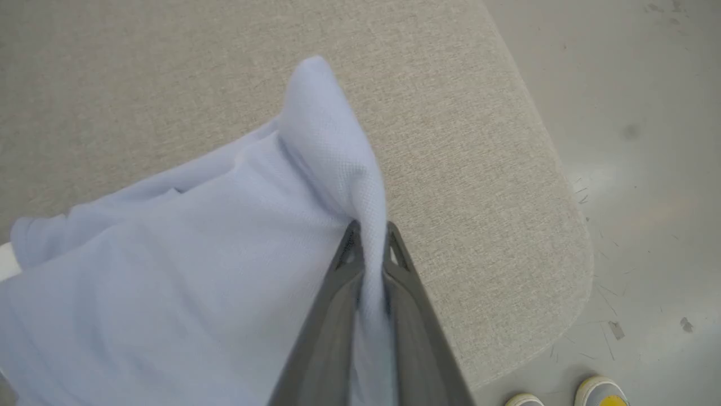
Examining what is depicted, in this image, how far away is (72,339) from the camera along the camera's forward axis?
0.15 metres

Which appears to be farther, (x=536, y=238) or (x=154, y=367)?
(x=536, y=238)

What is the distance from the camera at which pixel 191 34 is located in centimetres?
19.0

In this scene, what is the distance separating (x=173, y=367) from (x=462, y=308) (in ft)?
0.59

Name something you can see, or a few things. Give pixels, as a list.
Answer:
- garment (333,146)

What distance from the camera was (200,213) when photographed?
15.5 centimetres

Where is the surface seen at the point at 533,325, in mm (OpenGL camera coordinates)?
(122, -88, -192)

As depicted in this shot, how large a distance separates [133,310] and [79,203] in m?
0.08

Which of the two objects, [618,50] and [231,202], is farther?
[618,50]

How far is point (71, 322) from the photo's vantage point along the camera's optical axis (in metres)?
0.15

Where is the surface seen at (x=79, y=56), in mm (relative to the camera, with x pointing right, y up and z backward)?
(-198, 102, -184)

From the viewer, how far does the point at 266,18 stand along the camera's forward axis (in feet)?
0.65

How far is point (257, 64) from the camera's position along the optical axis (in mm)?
192

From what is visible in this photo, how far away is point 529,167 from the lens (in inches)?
8.02

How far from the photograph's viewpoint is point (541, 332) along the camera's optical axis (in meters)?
0.19

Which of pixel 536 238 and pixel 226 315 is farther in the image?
pixel 536 238

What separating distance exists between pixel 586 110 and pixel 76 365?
46.7 cm

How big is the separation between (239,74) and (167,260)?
129 mm
